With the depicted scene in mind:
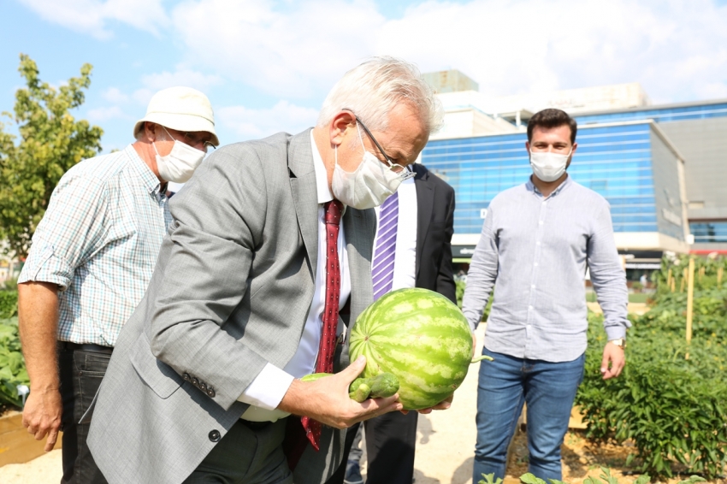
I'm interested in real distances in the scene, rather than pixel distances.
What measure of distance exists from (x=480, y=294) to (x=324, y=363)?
2.26 m

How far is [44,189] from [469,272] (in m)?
12.7

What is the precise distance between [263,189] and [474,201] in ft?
252

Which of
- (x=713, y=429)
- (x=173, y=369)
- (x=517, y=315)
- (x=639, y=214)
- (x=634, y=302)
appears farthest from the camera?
(x=639, y=214)

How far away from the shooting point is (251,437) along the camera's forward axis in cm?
210

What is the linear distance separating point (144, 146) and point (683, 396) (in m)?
4.30

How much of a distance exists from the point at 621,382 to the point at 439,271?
2.17m

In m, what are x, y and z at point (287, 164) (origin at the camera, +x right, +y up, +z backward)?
(-0.25, 0.26, -2.00)

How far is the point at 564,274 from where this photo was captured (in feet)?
12.6

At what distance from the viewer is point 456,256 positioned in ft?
248

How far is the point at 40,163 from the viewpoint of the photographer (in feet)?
44.6

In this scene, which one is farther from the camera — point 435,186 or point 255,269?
point 435,186

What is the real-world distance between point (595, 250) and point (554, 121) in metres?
0.92

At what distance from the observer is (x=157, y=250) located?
2.97 metres

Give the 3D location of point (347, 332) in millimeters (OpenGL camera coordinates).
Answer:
(-62, -355, -2367)

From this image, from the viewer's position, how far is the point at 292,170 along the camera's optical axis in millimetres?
1997

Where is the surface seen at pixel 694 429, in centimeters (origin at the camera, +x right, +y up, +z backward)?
(253, -143, -460)

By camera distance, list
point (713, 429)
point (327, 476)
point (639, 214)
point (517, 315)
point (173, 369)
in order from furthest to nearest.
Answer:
point (639, 214) > point (713, 429) > point (517, 315) > point (327, 476) > point (173, 369)

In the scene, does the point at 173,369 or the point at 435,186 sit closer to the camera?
the point at 173,369

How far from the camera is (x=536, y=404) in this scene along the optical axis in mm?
3777

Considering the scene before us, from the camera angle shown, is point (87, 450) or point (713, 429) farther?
point (713, 429)

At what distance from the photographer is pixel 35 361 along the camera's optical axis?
260 cm

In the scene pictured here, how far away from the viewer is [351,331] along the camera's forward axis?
7.00 ft
